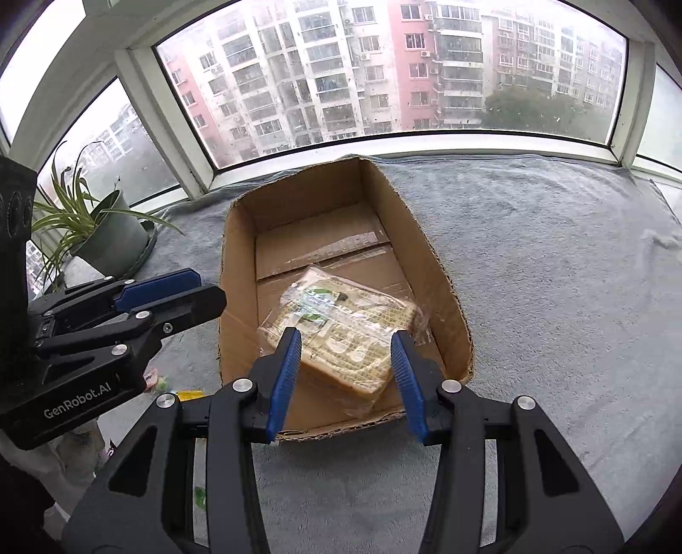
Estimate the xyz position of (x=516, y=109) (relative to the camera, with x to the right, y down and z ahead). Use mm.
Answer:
(293, -269, 308)

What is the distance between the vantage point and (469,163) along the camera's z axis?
343mm

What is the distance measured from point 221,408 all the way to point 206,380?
207mm

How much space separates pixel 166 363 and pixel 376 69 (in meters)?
0.478

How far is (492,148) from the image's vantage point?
1.112 ft

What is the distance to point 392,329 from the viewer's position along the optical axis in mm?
185

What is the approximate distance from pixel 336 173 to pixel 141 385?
0.283 m

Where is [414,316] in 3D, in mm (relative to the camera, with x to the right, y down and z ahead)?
(55, 36, 193)

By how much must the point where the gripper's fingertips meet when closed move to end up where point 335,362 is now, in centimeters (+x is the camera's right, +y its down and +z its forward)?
(-0.6, 2.8, 4.5)

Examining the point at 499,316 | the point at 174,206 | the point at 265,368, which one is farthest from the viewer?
the point at 174,206

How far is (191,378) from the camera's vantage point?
0.231m

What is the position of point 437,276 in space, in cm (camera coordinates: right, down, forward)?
(7.1, 0.5, 18.7)

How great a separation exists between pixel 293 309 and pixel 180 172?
0.345 metres

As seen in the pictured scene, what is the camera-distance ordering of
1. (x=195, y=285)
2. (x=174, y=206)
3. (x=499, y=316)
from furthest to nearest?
(x=174, y=206), (x=499, y=316), (x=195, y=285)

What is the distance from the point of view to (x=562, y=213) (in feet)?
0.842

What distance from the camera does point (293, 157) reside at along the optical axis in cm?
40.4

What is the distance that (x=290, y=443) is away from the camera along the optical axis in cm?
18.2

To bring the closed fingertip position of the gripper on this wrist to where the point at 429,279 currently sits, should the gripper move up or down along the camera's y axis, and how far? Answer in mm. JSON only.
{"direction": "up", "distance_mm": 28}

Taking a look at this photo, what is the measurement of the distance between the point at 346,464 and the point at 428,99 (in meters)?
0.461

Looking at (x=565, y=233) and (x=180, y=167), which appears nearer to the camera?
(x=565, y=233)

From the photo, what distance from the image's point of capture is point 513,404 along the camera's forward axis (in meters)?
0.062

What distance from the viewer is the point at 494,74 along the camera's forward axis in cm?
26.9

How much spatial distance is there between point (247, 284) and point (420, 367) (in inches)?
8.41

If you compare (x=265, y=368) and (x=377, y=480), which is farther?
(x=377, y=480)

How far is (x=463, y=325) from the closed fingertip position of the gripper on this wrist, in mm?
82

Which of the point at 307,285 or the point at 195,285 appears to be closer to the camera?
the point at 195,285

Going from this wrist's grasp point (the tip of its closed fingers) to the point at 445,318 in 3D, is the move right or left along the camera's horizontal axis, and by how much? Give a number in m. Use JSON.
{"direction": "right", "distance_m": 0.075}
